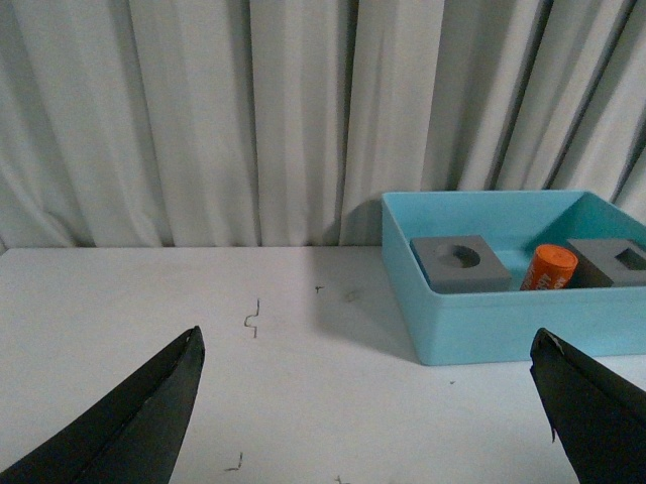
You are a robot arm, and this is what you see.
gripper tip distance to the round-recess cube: 0.395 meters
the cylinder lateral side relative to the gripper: right
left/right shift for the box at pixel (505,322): 0.170 meters right
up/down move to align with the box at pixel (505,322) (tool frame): 0.190 meters down
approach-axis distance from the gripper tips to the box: 0.226 meters
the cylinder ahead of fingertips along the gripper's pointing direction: 0.293 meters
